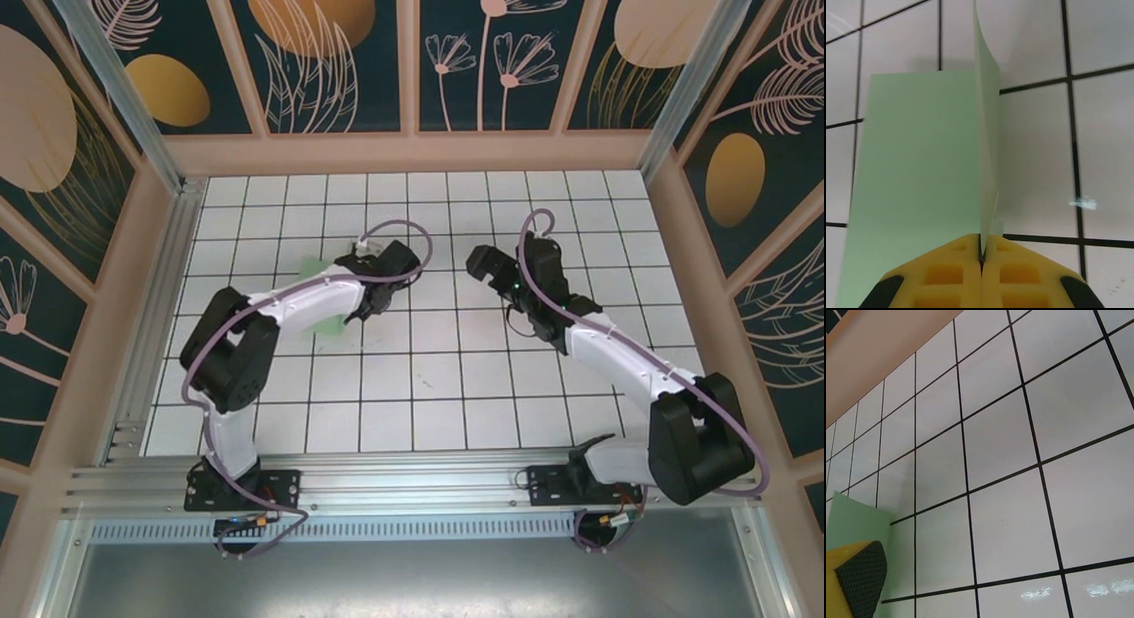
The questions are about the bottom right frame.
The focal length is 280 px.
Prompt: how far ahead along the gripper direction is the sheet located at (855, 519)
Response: 0.22 metres.

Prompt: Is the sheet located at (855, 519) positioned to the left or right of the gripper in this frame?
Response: Left.

